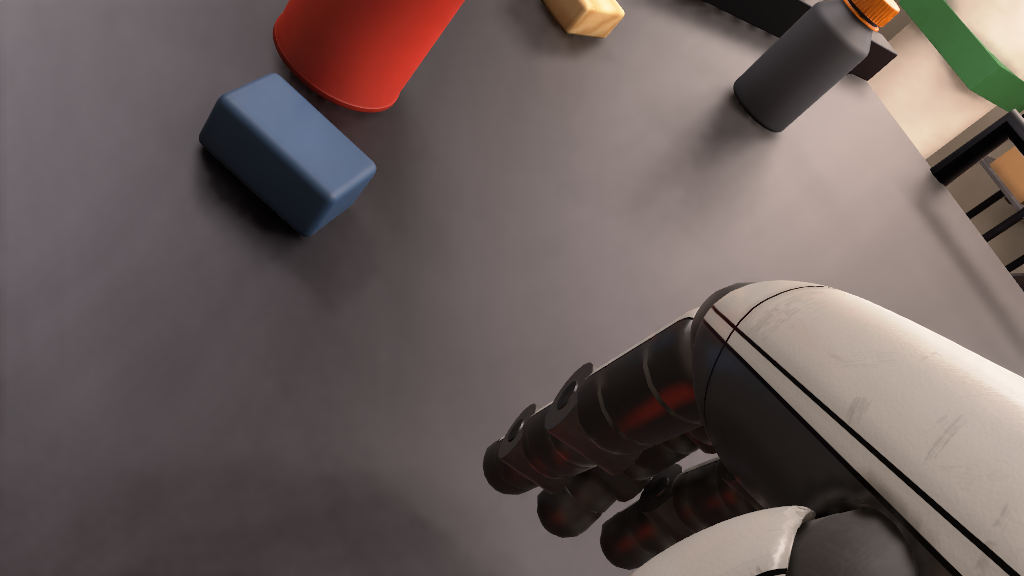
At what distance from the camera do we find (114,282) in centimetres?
27.8

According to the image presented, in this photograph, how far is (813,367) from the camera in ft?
0.408

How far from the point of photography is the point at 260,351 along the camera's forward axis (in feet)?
0.971

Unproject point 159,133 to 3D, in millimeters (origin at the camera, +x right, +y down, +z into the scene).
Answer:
(-138, -60, 327)

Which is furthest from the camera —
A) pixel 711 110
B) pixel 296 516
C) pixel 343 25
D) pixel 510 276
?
pixel 711 110

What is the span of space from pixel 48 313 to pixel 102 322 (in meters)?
0.015

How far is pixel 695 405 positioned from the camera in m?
0.182

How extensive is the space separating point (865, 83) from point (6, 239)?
1.103 m

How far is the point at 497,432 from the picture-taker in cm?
34.2

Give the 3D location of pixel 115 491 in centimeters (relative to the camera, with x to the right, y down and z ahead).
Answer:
(-11.3, 5.8, 23.9)

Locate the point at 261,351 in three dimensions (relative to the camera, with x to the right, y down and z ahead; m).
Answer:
(-0.089, 0.022, 0.296)

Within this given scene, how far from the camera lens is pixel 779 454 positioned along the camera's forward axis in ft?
0.398

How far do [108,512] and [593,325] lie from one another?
9.83 inches

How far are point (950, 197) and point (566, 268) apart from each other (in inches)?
31.25

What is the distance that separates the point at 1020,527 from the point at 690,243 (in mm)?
469

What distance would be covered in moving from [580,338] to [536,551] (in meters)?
0.124

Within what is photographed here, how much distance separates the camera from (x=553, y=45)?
597 millimetres

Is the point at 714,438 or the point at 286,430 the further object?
the point at 286,430

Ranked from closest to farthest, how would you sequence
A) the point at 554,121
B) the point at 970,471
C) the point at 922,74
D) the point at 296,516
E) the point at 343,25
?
the point at 970,471
the point at 296,516
the point at 343,25
the point at 554,121
the point at 922,74

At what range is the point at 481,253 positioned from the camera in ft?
1.330

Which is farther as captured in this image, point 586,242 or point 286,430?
point 586,242

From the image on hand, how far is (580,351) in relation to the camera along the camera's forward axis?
0.407 metres

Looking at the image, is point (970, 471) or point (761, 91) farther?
point (761, 91)
